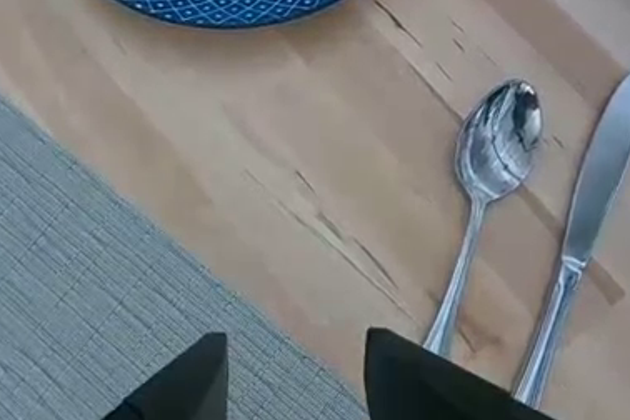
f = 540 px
From the viewpoint of the camera, is the spoon at pixel column 499, row 137 to the right or left of the knife at pixel column 614, row 140?
Options: left | right
left
Quick check: if the gripper pushes 8 centimeters straight ahead, do the fingertips stop short of the spoon at pixel column 499, row 137?
Options: Yes | No
Yes
